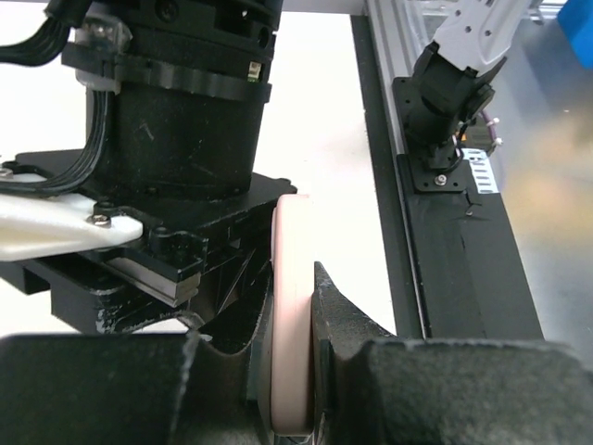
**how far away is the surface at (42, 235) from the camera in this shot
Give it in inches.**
3.5

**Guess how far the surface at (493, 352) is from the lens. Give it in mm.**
33

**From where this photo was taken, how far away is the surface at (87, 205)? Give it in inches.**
3.9

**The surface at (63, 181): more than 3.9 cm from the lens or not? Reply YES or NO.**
YES.

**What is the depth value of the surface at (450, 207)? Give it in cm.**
46.3

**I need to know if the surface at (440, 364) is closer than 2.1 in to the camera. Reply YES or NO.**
YES.

